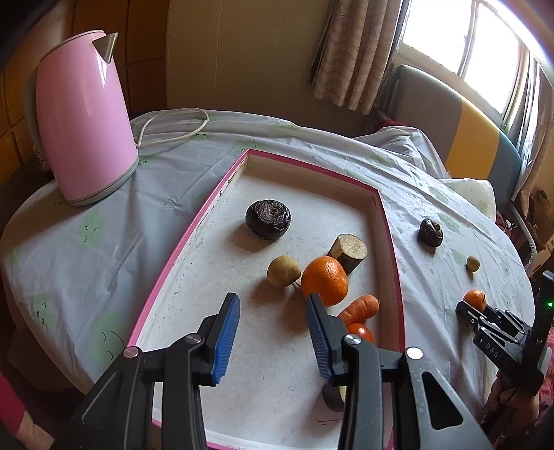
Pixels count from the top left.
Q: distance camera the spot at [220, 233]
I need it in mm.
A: 202
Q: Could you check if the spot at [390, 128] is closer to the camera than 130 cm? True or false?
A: true
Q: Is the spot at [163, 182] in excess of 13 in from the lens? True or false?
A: false
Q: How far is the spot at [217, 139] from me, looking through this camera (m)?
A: 0.331
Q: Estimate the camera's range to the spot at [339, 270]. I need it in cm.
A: 15.8
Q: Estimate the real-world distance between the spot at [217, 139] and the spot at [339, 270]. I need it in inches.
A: 11.9
